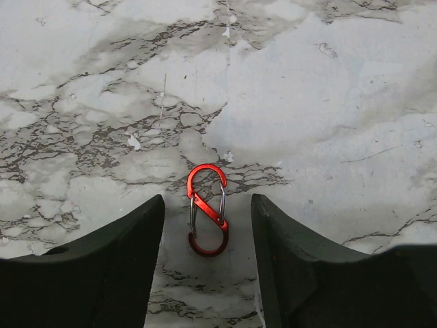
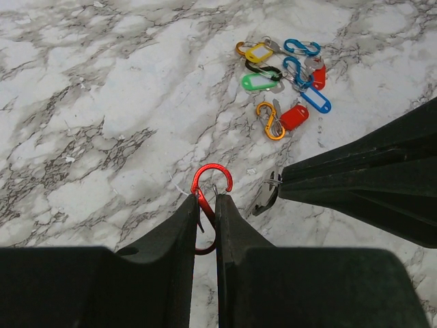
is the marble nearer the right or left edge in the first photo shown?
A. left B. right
B. right
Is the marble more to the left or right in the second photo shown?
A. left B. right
A. left
